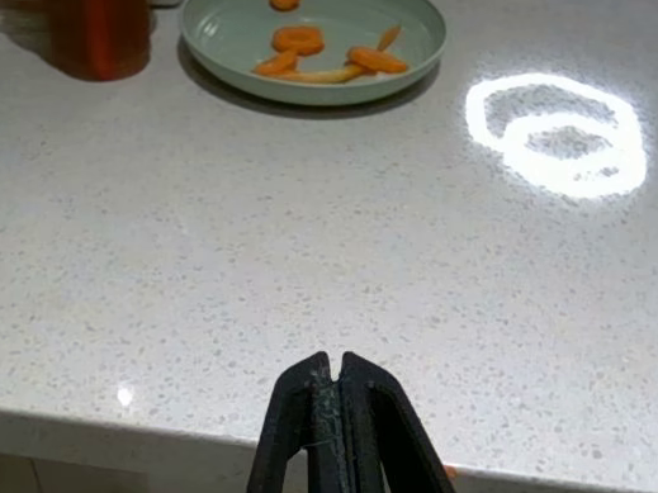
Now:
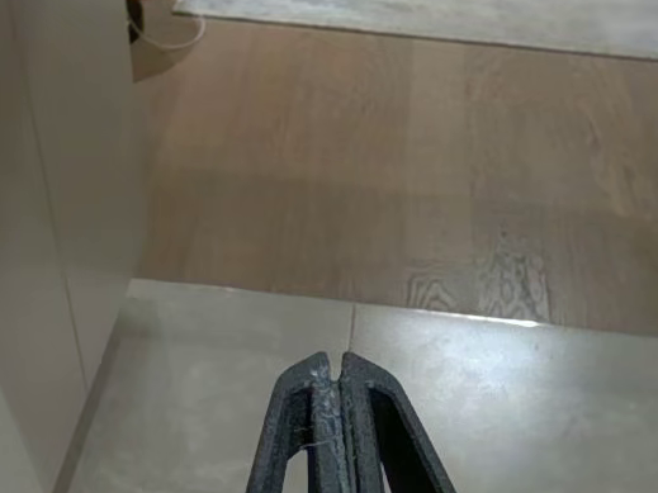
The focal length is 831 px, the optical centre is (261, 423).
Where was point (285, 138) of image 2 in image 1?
hidden
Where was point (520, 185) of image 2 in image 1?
hidden
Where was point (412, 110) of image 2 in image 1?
hidden
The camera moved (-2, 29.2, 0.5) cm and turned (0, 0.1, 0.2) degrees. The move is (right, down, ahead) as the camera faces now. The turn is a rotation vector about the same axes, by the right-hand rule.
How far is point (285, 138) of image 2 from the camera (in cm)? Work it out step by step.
Same point in image 1: hidden, so can't triangulate
Depth by eye ≈ 181.3 cm
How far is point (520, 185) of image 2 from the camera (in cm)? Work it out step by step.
Same point in image 1: hidden, so can't triangulate
Depth by eye ≈ 171.9 cm
